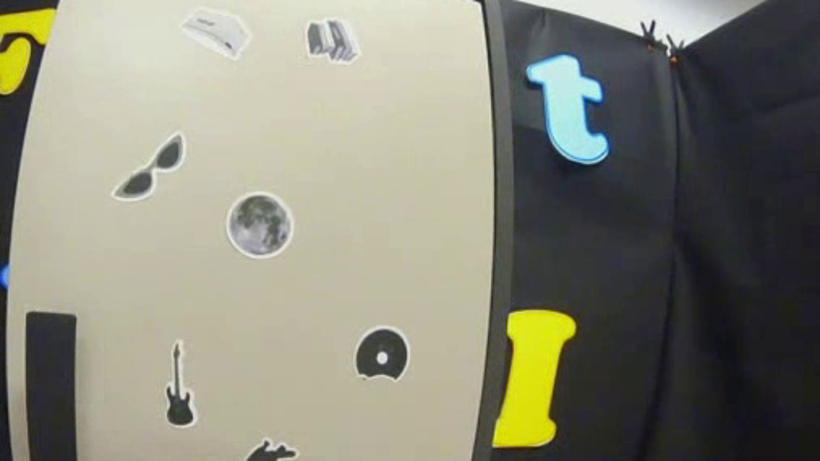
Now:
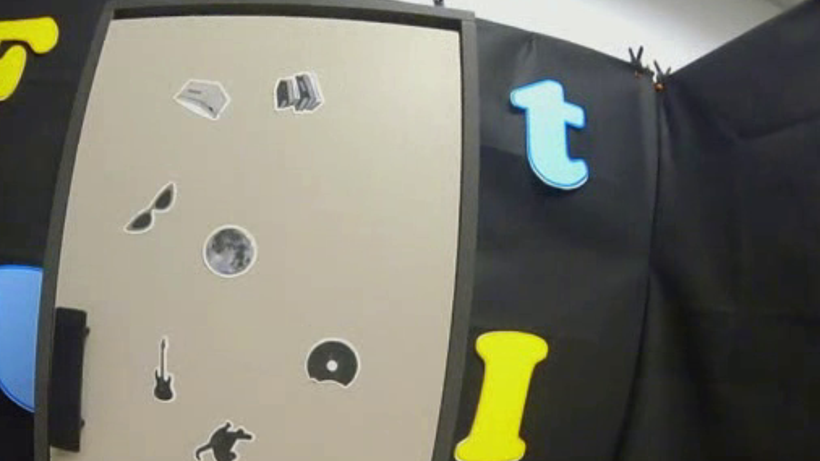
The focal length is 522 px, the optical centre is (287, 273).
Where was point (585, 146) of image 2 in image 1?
[604, 121]
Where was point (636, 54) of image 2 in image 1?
[648, 28]
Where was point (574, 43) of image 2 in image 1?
[587, 17]
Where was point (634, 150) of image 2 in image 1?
[653, 123]
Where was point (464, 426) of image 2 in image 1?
[497, 407]
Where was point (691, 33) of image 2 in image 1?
[702, 7]
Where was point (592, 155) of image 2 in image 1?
[611, 129]
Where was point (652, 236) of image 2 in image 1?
[674, 211]
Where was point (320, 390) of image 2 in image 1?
[370, 384]
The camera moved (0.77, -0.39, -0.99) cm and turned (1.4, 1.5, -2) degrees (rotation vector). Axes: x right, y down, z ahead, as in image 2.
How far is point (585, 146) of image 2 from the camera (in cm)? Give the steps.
In image 1: (604, 121)
Lens distortion: too large to triangulate
Estimated depth ≈ 42.5 cm
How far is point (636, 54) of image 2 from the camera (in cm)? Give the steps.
In image 1: (648, 28)
Lens distortion: too large to triangulate
Estimated depth ≈ 45.6 cm
